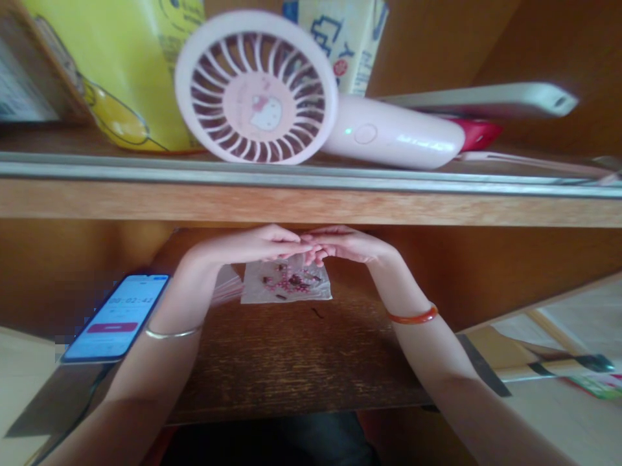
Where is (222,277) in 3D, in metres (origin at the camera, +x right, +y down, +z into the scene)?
(-0.167, 0.112, 0.379)

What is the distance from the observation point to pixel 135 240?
0.359 metres

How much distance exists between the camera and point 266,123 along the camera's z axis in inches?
3.40

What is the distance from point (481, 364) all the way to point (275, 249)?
0.386m

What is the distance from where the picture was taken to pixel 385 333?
0.347 metres

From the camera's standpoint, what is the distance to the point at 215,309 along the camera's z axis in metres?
0.344

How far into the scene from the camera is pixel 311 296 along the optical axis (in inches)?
15.48

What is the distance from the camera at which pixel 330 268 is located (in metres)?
0.464

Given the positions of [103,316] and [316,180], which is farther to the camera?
[103,316]

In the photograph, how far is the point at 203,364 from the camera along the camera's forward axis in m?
0.275

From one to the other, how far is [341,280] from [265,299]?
161 millimetres

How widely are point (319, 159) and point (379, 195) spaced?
0.181 ft

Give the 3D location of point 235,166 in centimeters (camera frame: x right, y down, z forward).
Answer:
(-3.6, -4.2, 9.5)

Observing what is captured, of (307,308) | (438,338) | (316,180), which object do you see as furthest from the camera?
(307,308)

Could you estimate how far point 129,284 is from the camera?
321 mm

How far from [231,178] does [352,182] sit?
52 millimetres

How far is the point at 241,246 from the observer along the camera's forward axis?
0.213 m

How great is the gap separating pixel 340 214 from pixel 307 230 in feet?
0.597

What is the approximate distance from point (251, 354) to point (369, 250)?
26.4 centimetres

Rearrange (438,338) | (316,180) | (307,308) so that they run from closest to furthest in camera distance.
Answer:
(316,180) < (438,338) < (307,308)

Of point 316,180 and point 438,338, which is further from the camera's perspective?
point 438,338

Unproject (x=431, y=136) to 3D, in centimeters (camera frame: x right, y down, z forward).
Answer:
(6.0, -6.4, 10.9)
